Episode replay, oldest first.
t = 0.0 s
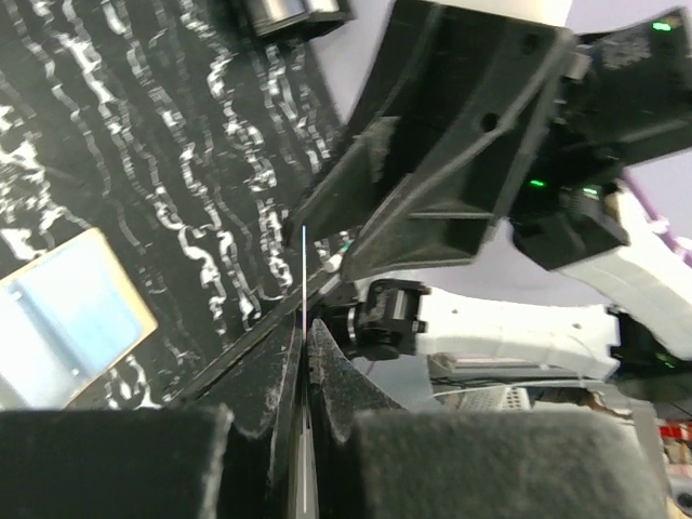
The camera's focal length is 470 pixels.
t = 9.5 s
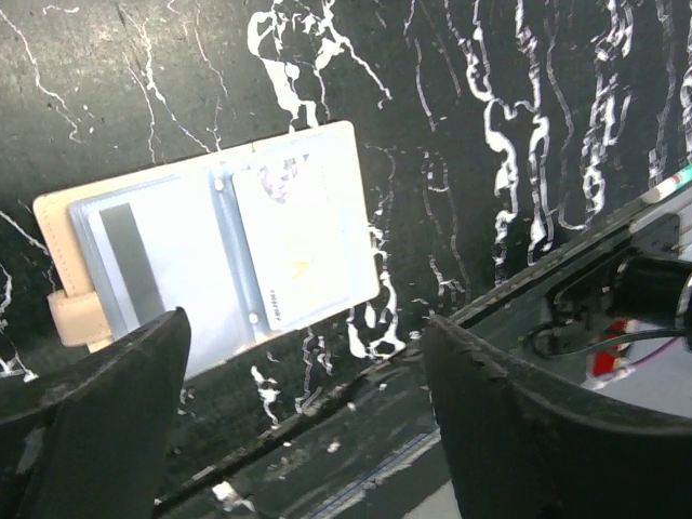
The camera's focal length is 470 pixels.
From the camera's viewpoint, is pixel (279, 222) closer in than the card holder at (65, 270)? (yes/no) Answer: No
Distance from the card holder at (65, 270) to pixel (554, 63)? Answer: 341 mm or so.
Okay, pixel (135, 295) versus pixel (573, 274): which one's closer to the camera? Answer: I'd say pixel (135, 295).
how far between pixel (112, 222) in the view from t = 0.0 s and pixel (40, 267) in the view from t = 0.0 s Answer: I get 76 mm.
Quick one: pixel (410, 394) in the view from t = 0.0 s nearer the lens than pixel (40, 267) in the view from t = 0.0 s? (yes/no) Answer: No
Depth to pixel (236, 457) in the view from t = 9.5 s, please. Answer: It's roughly 263 mm from the lens.
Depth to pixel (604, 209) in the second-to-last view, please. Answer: Looks like 323 mm.
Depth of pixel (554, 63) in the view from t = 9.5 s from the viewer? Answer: It's roughly 345 mm from the lens.
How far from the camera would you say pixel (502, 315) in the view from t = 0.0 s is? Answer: The camera is 503 mm from pixel (502, 315) in the view from t = 0.0 s.
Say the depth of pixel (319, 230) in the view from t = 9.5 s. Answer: That's 250 mm.
